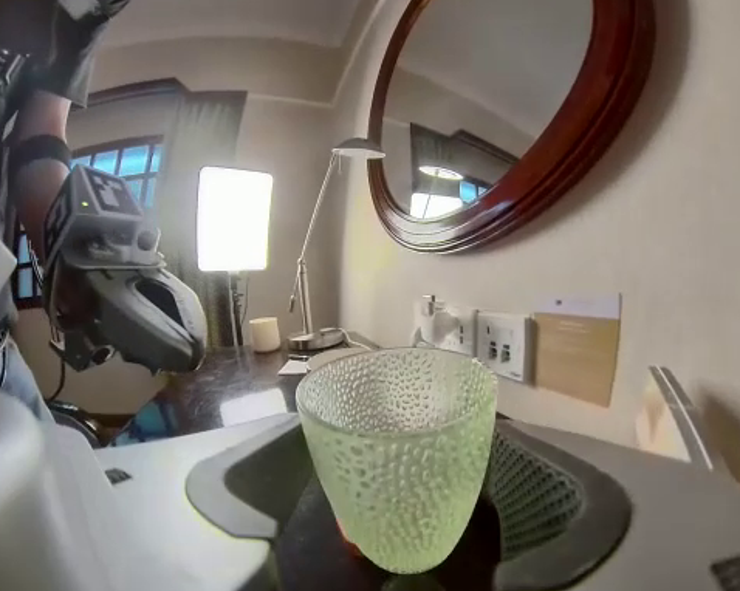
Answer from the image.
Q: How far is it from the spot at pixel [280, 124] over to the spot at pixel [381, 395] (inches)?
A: about 65.7 in
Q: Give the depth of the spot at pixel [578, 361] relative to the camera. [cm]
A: about 18.6 cm
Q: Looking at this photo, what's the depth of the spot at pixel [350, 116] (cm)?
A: about 96.0 cm
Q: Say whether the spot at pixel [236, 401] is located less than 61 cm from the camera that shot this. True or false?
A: true
